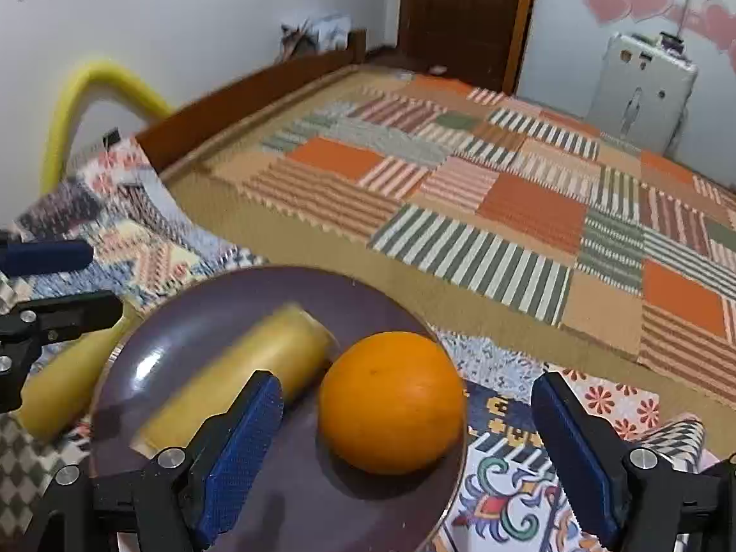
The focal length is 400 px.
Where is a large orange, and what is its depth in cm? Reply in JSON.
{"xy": [392, 398], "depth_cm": 14.3}
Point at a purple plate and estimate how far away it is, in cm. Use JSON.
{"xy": [321, 535], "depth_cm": 14.2}
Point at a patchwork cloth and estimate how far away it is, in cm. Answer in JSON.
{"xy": [503, 197], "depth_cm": 67.4}
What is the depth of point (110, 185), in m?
0.51
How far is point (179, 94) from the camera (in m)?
1.19
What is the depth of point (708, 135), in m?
1.36
